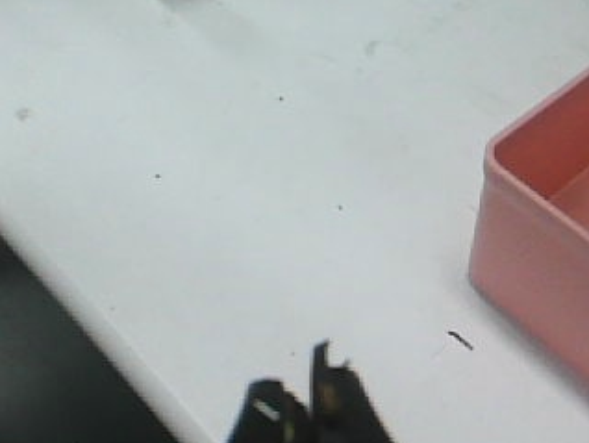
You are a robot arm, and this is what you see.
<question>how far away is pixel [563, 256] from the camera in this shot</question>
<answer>Approx. 410 mm</answer>
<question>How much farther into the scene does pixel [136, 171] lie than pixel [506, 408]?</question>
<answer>Approx. 74 mm</answer>
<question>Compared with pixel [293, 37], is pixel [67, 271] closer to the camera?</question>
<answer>Yes</answer>
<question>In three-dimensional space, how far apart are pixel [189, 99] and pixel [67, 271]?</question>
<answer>Approx. 140 mm</answer>
